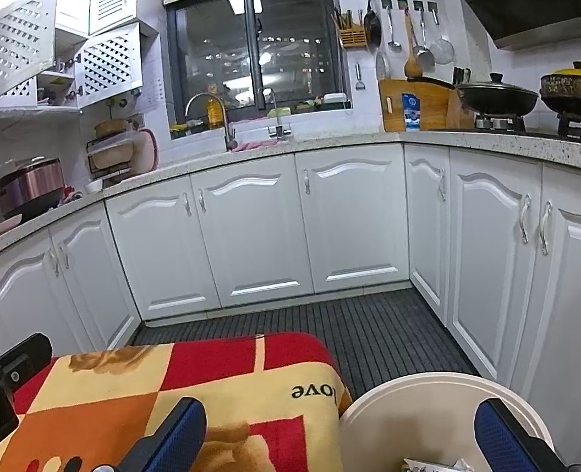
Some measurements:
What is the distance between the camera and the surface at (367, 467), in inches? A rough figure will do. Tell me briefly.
From the viewpoint of this photo, the surface at (367, 467) is 15 inches away.
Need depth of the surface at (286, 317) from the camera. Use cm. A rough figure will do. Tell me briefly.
In camera coordinates, the surface at (286, 317) has a depth of 152 centimetres.
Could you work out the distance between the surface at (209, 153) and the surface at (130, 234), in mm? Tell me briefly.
Straight-line distance, the surface at (209, 153) to the surface at (130, 234): 687 millimetres.
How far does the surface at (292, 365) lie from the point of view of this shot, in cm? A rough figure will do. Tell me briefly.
The estimated depth of the surface at (292, 365) from the camera is 38 centimetres.
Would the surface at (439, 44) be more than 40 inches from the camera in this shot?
yes
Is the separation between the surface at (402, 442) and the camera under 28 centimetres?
no
